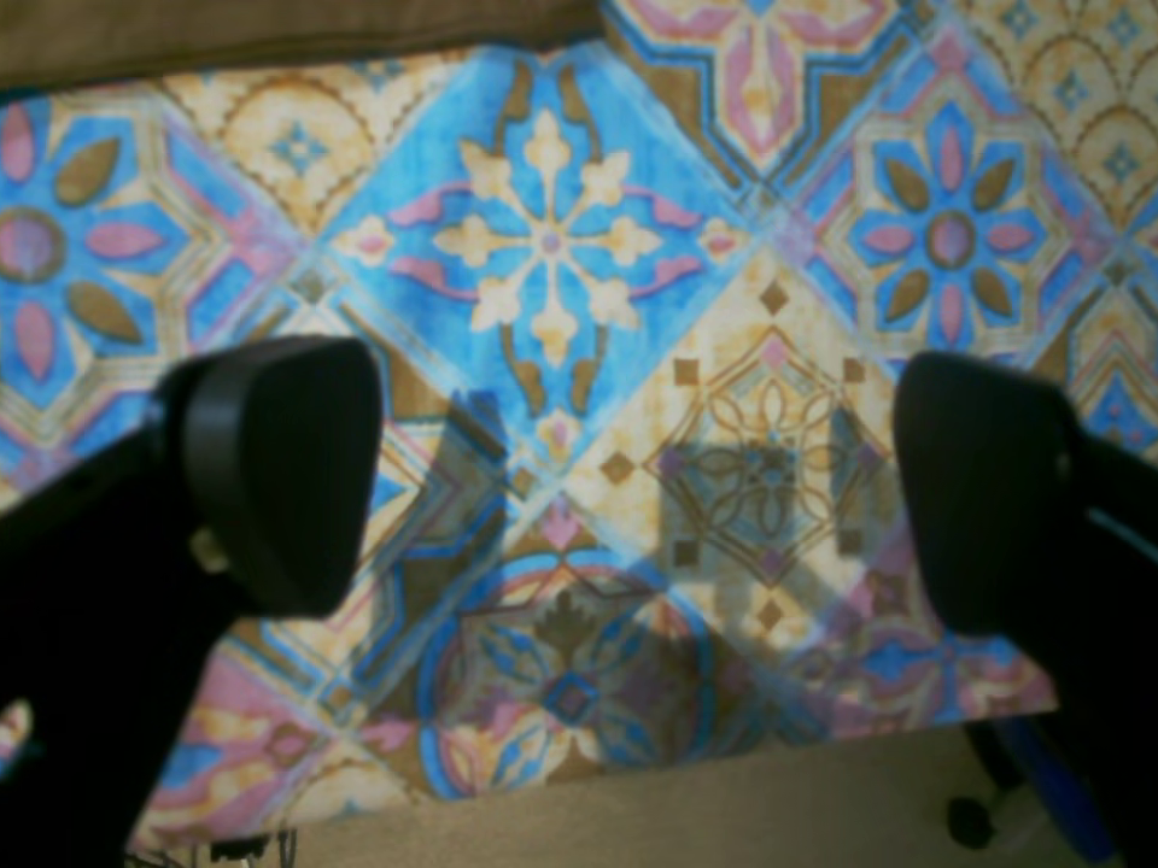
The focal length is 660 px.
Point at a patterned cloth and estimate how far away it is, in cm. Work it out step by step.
Position in the image: (644, 233)
Edge pixels: (476, 49), (591, 774)
Size in pixels = √((591 - 476)² + (774 - 49)²) = 734 px
True size ≈ 20.4 cm
Distance from the camera = focal length · true size / size in pixels = 660 · 20.4 / 734 = 18.3 cm
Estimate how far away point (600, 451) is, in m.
0.19
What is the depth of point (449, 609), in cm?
18.2
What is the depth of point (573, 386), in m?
0.18
